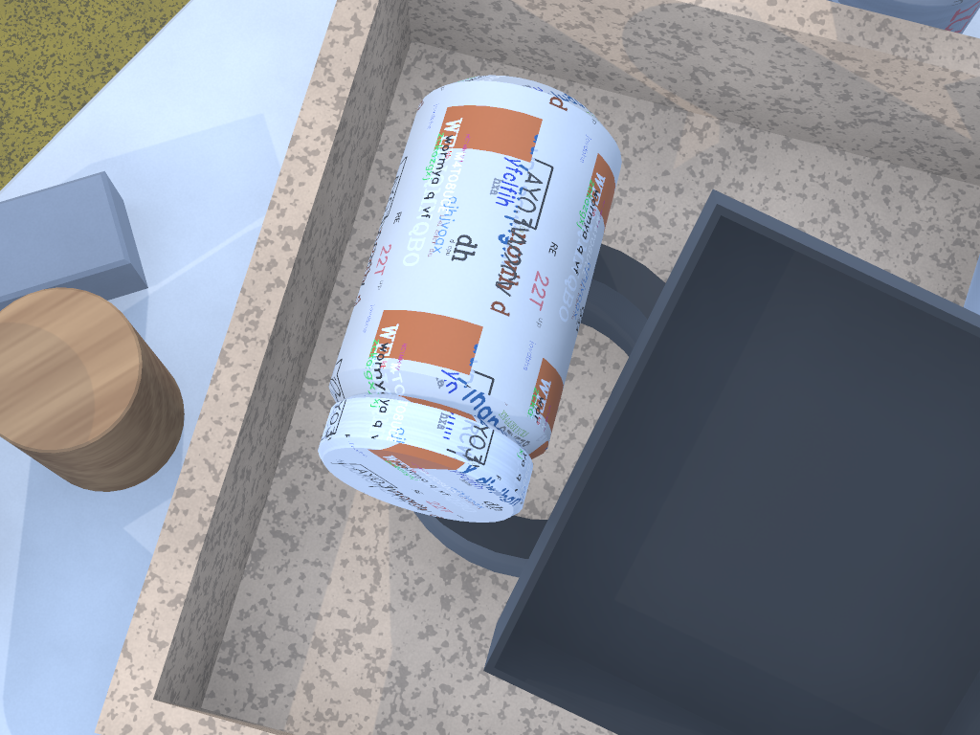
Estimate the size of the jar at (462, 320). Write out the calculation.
Physical size: about 12.1 cm
Edges: (413, 510), (526, 79)
Size in pixels = sqrt((526 - 413)^2 + (510 - 79)^2) = 446 px
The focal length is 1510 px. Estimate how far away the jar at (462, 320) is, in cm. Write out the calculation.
Depth = focal length * physical size / size in pixels = 1510 * 12.1 / 446 = 41.0 cm
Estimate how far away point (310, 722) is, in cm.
46.7
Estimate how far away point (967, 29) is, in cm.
53.2
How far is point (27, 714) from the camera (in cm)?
47.0
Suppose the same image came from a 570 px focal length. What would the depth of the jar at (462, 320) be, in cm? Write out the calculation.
Depth = focal length * physical size / size in pixels = 570 * 12.1 / 446 = 15.5 cm
